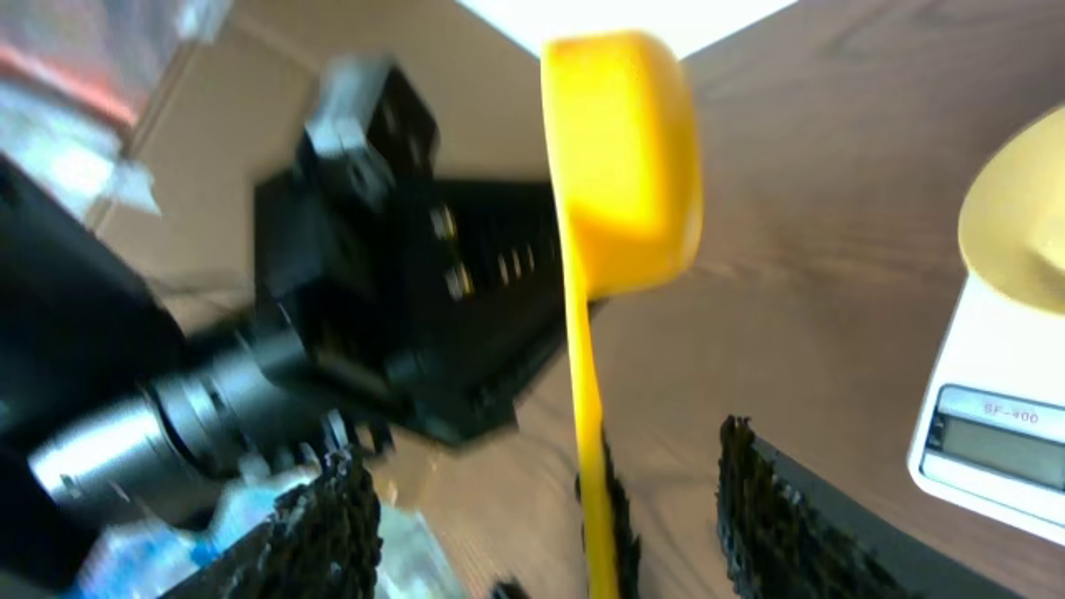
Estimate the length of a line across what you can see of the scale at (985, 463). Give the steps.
Actual size ≈ 17.7 cm
Edge pixels: (985, 167), (985, 514)
Size in the image = 514 - 167 = 347 px
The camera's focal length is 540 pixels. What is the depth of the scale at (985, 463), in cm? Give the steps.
Distance = focal length * actual size / size in the image = 540 * 17.7 / 347 = 27.5 cm
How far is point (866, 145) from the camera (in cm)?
44.7
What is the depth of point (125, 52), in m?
0.71
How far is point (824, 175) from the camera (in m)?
0.47
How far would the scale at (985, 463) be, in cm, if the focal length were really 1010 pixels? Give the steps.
Distance = focal length * actual size / size in the image = 1010 * 17.7 / 347 = 51.5 cm
